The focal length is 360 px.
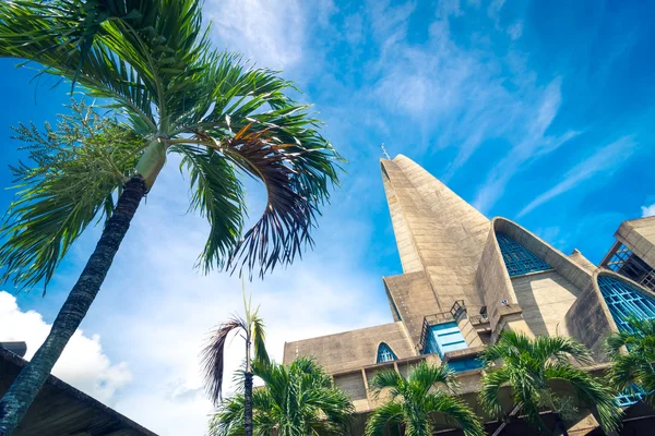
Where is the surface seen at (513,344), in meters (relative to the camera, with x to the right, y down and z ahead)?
(4.75, 3.25, 9.25)

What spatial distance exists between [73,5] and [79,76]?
1.10 m

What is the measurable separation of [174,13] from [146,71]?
81 centimetres

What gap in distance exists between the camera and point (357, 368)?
51.0ft

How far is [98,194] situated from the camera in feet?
15.4

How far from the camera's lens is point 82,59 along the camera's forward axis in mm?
3330

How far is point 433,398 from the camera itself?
838 centimetres

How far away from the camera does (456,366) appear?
16.5 metres

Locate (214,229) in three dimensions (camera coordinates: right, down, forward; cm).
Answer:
(-185, 19, 593)

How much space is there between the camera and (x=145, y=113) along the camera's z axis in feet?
16.2

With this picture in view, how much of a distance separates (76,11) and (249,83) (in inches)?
85.2

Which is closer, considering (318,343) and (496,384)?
(496,384)

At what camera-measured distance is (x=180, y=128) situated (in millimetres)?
4910

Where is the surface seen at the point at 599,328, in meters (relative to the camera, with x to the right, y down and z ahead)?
(11.47, 4.67, 15.27)

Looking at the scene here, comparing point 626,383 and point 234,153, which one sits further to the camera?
point 626,383

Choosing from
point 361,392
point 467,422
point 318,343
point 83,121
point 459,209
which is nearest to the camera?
point 83,121

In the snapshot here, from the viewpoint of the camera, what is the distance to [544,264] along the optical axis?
899 inches

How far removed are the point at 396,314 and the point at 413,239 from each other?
764 cm

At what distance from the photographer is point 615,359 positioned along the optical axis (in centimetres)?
900

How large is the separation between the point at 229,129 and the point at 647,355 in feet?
34.5

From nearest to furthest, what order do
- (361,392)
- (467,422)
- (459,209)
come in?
(467,422) < (361,392) < (459,209)

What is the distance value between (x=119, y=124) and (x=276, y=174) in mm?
2354
